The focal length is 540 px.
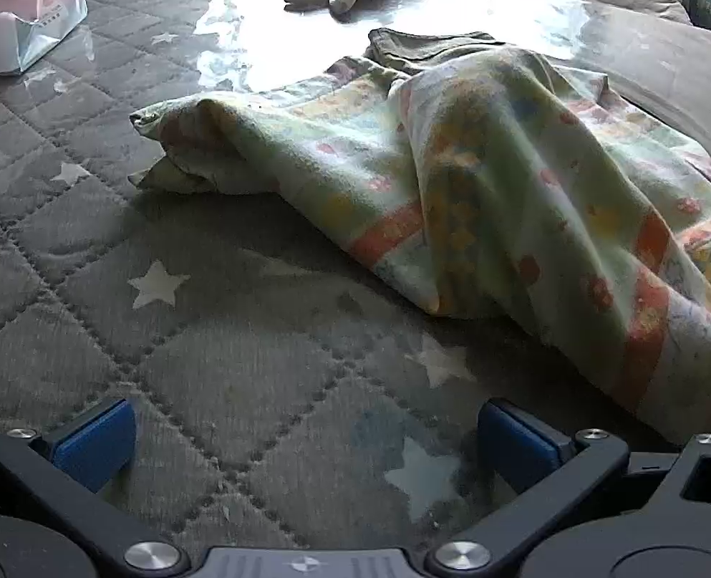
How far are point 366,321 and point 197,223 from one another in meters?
0.086

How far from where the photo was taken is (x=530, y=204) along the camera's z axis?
0.160 meters

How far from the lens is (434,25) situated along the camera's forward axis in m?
0.406

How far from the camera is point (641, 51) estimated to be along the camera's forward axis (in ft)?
1.424

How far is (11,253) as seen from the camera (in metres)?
0.197

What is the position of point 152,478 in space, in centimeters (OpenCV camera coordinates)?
(-5.9, 5.6, 14.1)

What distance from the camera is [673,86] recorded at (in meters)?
0.382

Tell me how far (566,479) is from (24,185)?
0.266 meters

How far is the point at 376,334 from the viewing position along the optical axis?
184mm

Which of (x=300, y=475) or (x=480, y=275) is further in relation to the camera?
(x=480, y=275)

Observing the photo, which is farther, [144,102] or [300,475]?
[144,102]

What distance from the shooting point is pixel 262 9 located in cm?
41.2

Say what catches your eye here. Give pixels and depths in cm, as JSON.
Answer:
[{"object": "tissue pack", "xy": [12, 29], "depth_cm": 29.7}, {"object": "quilted counter", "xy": [18, 236], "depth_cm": 20.4}, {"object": "patterned garment", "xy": [520, 193], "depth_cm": 16.3}]

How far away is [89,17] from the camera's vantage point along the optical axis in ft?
1.332

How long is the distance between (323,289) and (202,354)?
5.1 cm

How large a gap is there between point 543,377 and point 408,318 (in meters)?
0.053

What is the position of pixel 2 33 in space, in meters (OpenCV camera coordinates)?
(-0.257, -0.189, 0.295)

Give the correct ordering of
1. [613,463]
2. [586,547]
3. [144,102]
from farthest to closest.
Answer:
[144,102]
[613,463]
[586,547]
